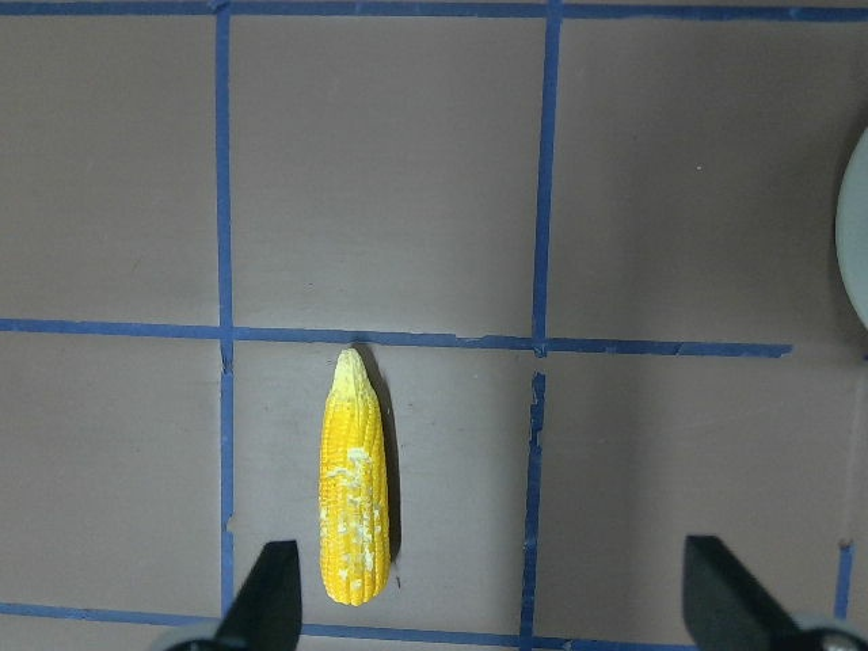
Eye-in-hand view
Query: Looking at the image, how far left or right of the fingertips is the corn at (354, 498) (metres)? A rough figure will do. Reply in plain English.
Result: To line the gripper up with the corn at (354, 498), it needs to move 0.07 m left.
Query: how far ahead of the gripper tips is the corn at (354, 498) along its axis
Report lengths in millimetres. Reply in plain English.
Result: Only counting the approach direction, the corn at (354, 498) is forward of the fingertip plane by 287 mm.
